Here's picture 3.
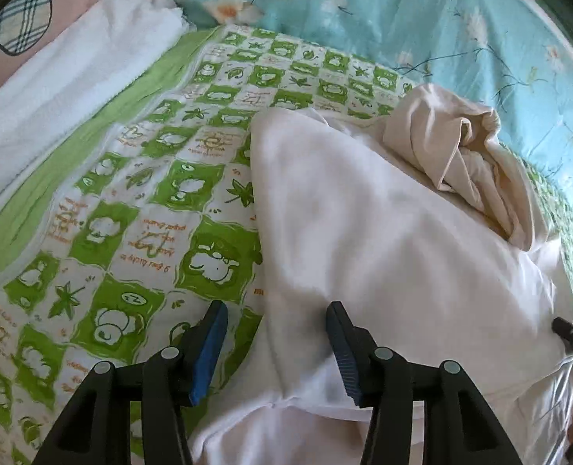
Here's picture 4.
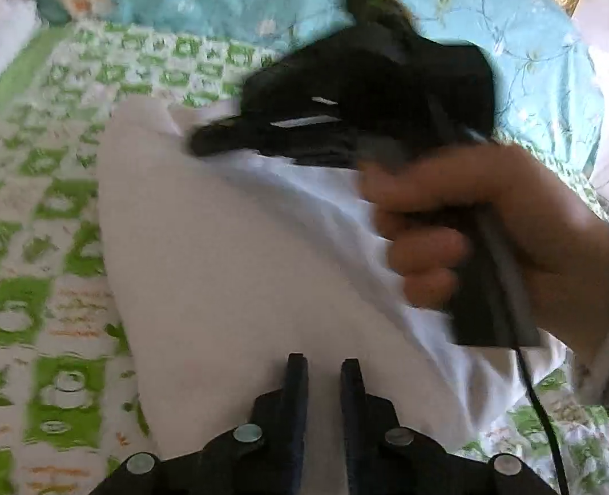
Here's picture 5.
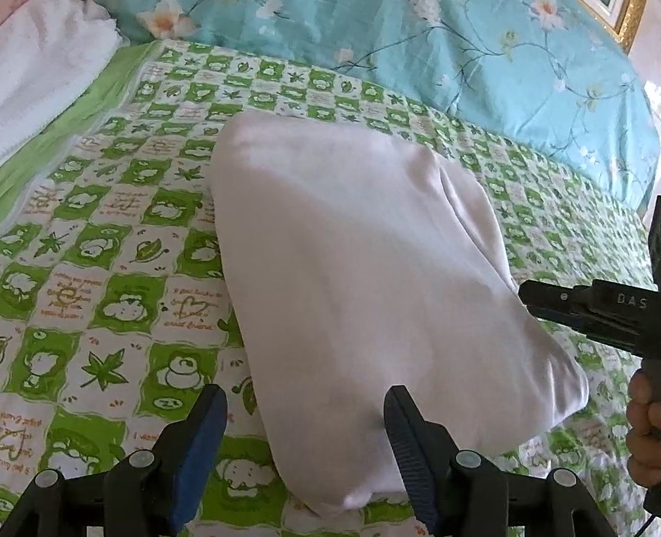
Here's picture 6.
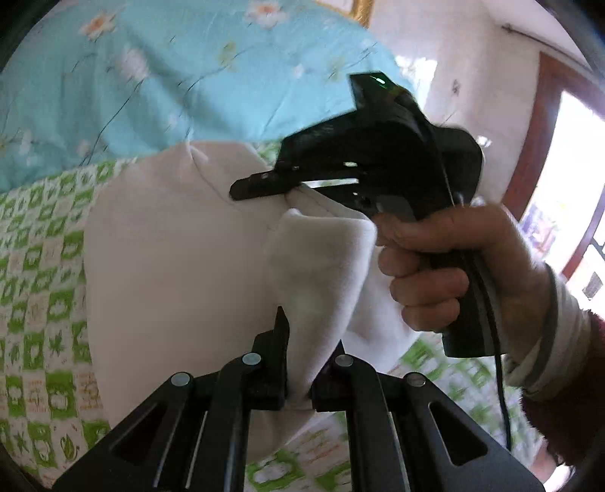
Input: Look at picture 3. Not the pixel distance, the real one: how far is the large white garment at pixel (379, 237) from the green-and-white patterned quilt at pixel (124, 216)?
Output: Roughly 16.2 cm
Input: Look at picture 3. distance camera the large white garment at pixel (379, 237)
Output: Roughly 14.3 cm
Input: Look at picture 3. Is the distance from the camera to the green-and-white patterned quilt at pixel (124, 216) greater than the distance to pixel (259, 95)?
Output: Nope
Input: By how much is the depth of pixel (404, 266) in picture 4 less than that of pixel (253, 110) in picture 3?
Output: 8.3 cm
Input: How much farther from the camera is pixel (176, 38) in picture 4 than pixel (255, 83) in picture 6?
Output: 6.9 cm
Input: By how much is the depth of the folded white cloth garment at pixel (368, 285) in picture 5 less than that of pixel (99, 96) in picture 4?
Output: 14.7 cm
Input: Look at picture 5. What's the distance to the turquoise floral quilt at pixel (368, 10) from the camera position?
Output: Roughly 44.7 cm
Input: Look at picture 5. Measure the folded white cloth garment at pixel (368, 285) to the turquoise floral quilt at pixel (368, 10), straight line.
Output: Roughly 50.9 cm
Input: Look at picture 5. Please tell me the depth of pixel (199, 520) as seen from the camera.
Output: Roughly 11.5 cm
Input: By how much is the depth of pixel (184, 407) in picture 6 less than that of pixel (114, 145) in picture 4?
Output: 13.7 cm
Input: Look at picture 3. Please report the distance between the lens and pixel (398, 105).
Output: Roughly 20.3 cm
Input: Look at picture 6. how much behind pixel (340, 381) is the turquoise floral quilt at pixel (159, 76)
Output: Roughly 18.7 cm
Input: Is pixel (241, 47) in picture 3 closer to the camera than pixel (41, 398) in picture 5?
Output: Nope
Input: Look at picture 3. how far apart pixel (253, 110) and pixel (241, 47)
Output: Roughly 16.3 cm
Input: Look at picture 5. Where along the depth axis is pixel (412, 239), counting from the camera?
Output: Roughly 23.4 cm
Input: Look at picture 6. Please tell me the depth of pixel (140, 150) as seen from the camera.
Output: Roughly 32.5 cm
